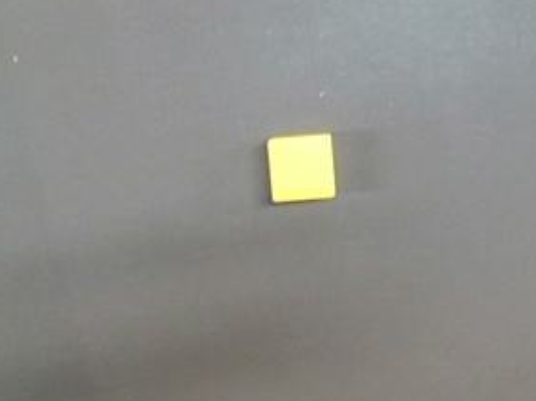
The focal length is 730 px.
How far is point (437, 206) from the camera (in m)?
0.622
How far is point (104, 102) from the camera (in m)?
0.606
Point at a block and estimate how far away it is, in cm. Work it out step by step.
Position in the image: (301, 159)
Edges: (299, 136), (304, 200)
Size in the image = sqrt((304 - 299)^2 + (200 - 136)^2) = 64 px
Real size: about 5.0 cm
Distance from the camera = focal length * real size / size in the image = 730 * 5.0 / 64 = 57.0 cm
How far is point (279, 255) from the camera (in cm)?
63.1
